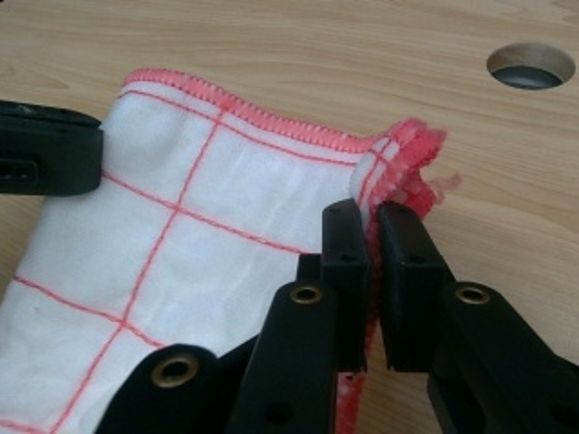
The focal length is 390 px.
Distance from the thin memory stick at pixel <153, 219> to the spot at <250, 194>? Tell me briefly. I can't tell, because I don't see any thin memory stick.
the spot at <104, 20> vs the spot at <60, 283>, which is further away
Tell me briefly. Probably the spot at <104, 20>.
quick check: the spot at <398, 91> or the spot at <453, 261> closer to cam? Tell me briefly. That's the spot at <453, 261>.
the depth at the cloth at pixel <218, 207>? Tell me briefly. Approximately 12.6 centimeters.
